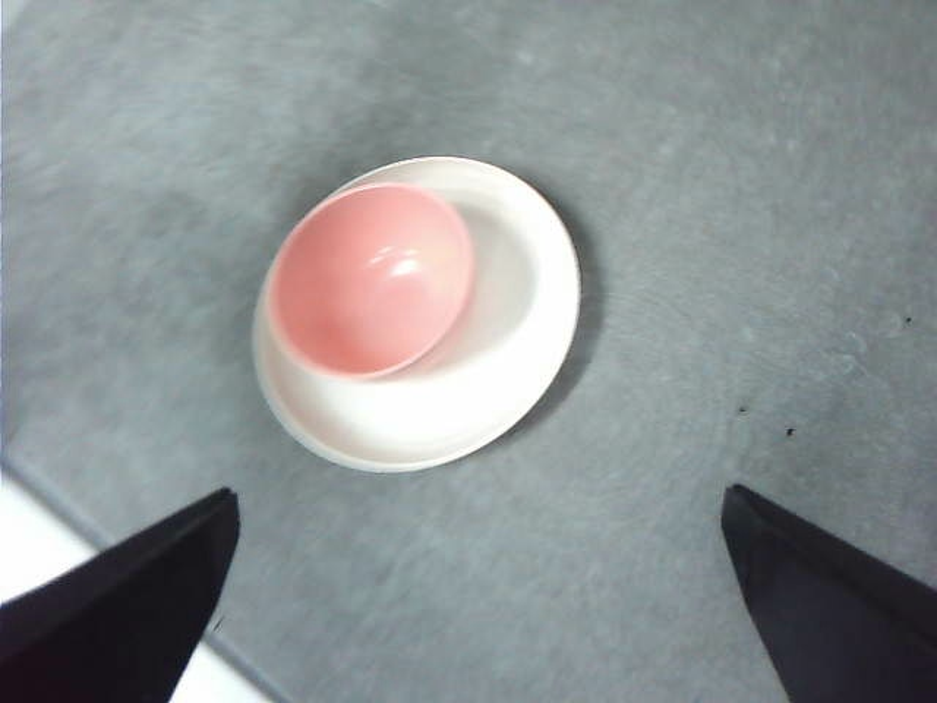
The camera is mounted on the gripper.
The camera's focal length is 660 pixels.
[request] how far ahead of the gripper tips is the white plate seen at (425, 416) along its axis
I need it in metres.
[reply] 0.241 metres
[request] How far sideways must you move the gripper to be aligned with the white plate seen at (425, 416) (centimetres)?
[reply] 3.3 centimetres left
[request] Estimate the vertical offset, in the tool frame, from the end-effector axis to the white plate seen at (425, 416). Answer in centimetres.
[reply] 10.4 centimetres down
